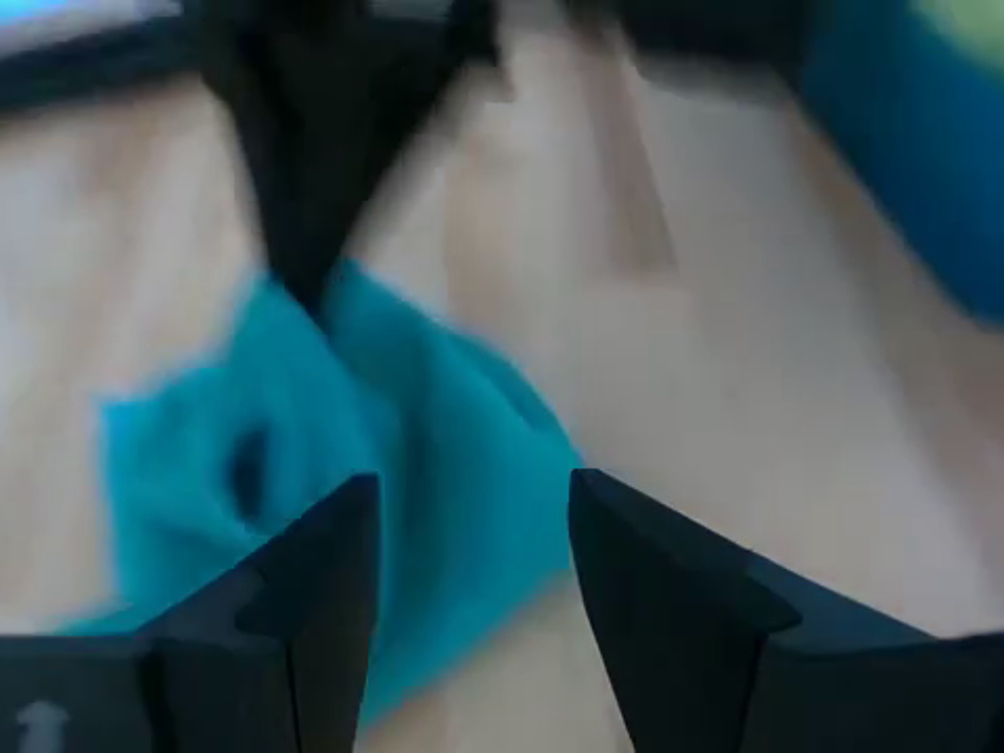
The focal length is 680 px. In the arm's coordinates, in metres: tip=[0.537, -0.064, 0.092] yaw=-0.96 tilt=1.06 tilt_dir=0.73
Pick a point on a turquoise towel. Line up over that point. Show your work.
Turquoise towel: pixel (431, 431)
Going straight down, the gripper lands at: (523, 675)
Gap right in the image ≈ -0.018 m
Gap up in the image ≈ 0.060 m
Image right, in the arm's axes = (cos(yaw), sin(yaw)) = (cos(-0.96), sin(-0.96)) = (0.574, -0.819)
Image up, in the arm's axes = (-sin(yaw), cos(yaw)) = (0.819, 0.574)
Move = gap right · image right + gap up · image up = -0.018 · (0.574, -0.819) + 0.060 · (0.819, 0.574) = (0.039, 0.049) m
New position = tip + move = (0.537, -0.064) + (0.039, 0.049) = (0.576, -0.015) m
Length of the move = √(0.039² + 0.049²) = 0.063 m
Lined up before the move (within 0.02 m)? 0.063 ≥ 0.02, so no
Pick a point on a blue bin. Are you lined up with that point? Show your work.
Blue bin: pixel (956, 153)
Going straight down, the gripper lands at: (523, 675)
Gap right in the image ≈ 0.140 m
Gap up in the image ≈ 0.116 m
Image right, in the arm's axes = (cos(yaw), sin(yaw)) = (cos(-0.96), sin(-0.96)) = (0.574, -0.819)
Image up, in the arm's axes = (-sin(yaw), cos(yaw)) = (0.819, 0.574)
Move = gap right · image right + gap up · image up = 0.140 · (0.574, -0.819) + 0.116 · (0.819, 0.574) = (0.175, -0.048) m
New position = tip + move = (0.537, -0.064) + (0.175, -0.048) = (0.712, -0.112) m
Length of the move = √(0.175² + (-0.048)²) = 0.181 m
Lined up (within 0.02 m)? 0.181 ≥ 0.02, so no
